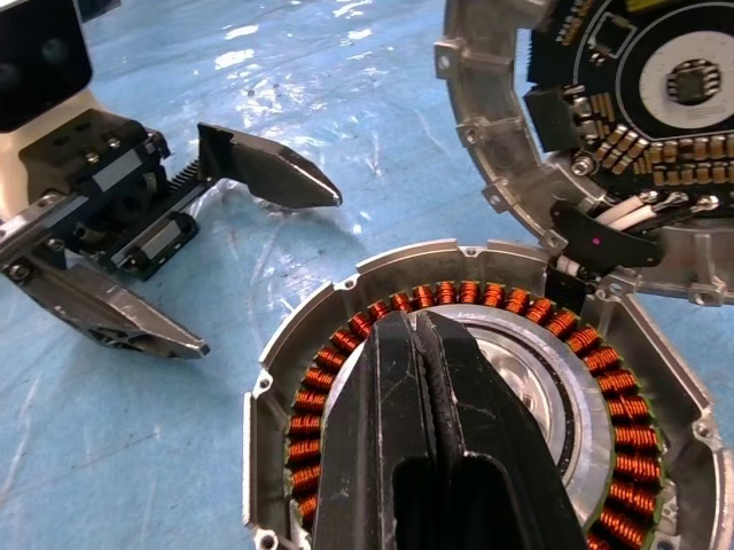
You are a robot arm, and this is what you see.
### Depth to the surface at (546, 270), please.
118mm.

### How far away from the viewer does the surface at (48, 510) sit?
133mm.

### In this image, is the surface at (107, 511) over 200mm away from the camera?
No.

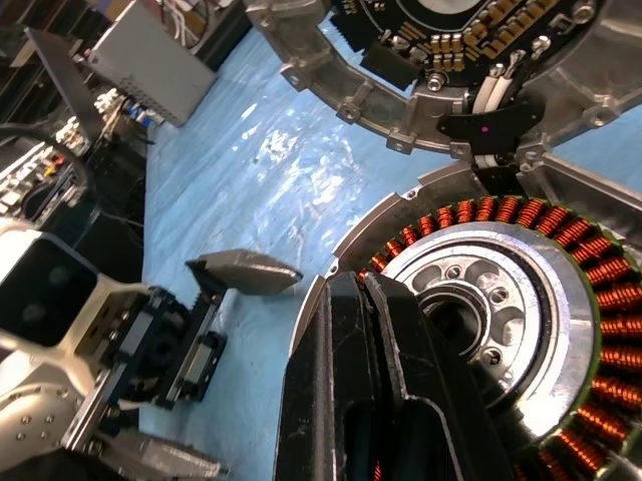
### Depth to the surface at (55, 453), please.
165mm.

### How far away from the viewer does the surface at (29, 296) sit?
163mm.

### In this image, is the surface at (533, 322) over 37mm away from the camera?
Yes.

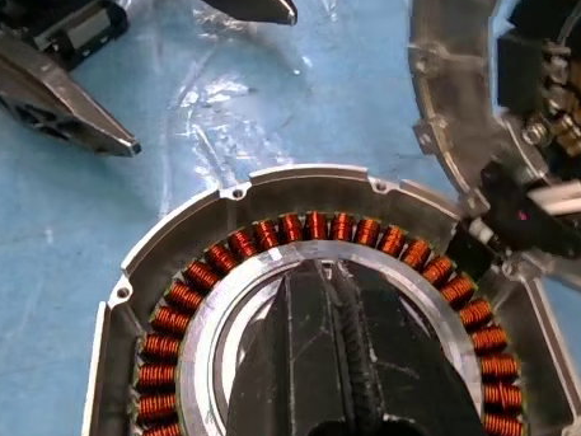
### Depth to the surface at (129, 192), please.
160mm.

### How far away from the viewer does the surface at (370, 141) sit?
173mm.

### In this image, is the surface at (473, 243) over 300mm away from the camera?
No.

